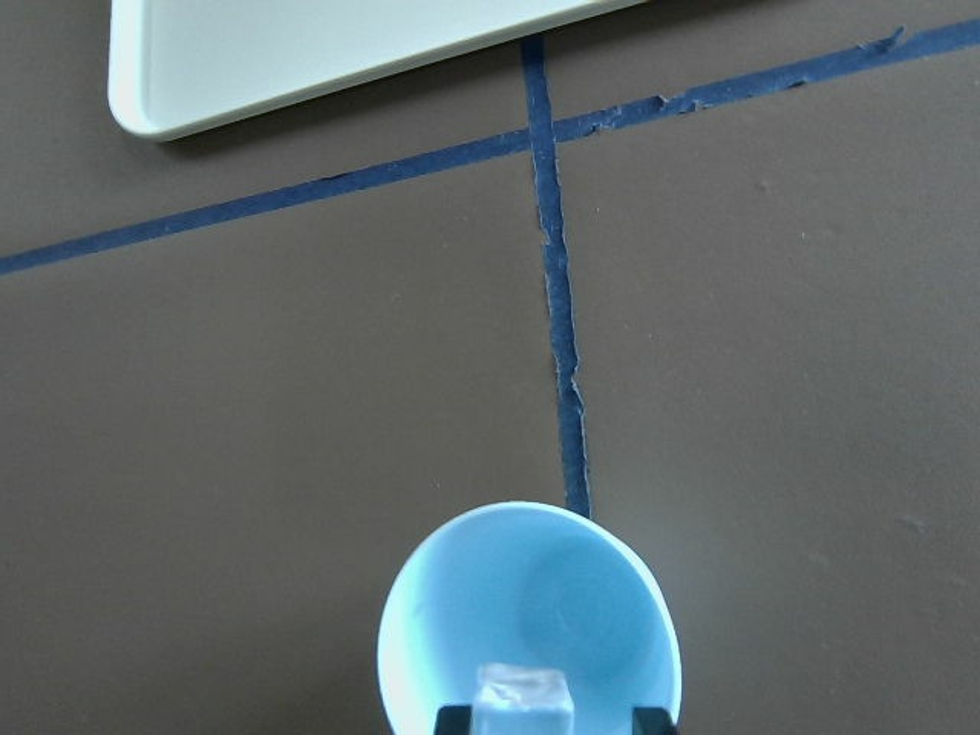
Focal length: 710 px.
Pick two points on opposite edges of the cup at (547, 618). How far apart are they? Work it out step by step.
Real size ≈ 7.5 cm
Opposite edges: (382, 618), (669, 618)
Size in the image = 669 - 382 = 287 px
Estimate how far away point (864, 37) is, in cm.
25.8
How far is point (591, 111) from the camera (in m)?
0.29
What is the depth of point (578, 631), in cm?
24.1
